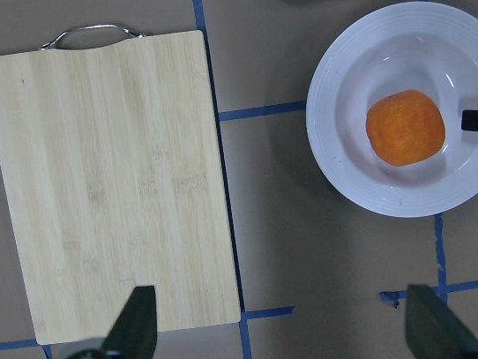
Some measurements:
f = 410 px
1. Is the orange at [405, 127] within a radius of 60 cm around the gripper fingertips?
yes
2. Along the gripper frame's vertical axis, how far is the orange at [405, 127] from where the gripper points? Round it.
5 cm up
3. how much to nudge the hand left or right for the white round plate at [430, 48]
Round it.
18 cm to the right
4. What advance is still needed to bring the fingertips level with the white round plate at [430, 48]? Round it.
29 cm
